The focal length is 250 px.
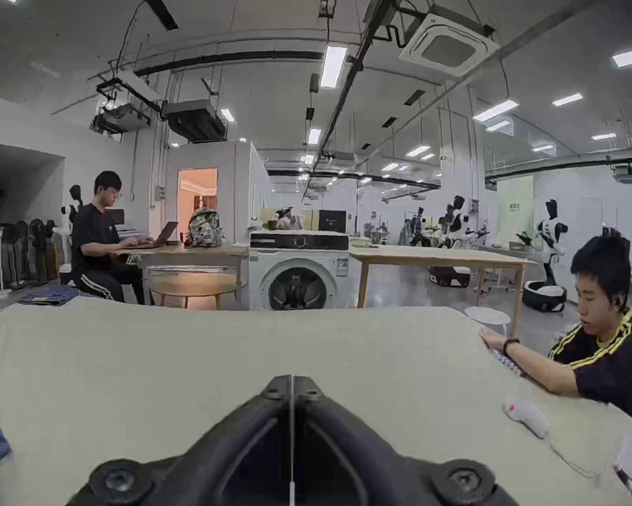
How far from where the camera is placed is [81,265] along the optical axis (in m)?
1.178

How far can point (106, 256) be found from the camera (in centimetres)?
136.7

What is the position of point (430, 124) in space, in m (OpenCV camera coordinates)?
(3.643, -4.031, 6.704)

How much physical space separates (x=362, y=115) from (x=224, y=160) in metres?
5.390

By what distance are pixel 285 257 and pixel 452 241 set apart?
358.1 centimetres

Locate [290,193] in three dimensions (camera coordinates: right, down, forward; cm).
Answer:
(-85.4, -205.4, 835.4)

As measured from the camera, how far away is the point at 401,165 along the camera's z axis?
8.296 m

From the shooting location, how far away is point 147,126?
466.2 centimetres

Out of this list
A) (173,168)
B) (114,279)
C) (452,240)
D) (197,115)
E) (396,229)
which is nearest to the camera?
(114,279)

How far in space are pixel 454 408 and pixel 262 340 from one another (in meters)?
0.524

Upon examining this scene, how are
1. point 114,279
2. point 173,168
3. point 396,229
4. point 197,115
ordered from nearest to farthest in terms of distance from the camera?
point 114,279 → point 197,115 → point 173,168 → point 396,229

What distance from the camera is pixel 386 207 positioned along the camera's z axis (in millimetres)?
8127

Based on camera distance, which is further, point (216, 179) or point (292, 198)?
point (292, 198)

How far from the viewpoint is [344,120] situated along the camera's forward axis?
8.380 m

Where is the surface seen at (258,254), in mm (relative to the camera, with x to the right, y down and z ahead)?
(-328, 5, 1396)

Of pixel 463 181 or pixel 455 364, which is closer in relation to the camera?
pixel 455 364

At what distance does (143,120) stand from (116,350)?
20.434ft

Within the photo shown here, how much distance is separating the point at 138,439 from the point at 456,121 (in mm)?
7781

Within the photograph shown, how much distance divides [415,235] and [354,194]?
271.5 centimetres

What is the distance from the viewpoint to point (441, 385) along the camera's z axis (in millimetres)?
470

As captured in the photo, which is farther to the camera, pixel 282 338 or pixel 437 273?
pixel 437 273

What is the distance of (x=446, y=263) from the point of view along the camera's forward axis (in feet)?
5.036

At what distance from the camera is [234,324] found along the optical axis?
2.543 feet
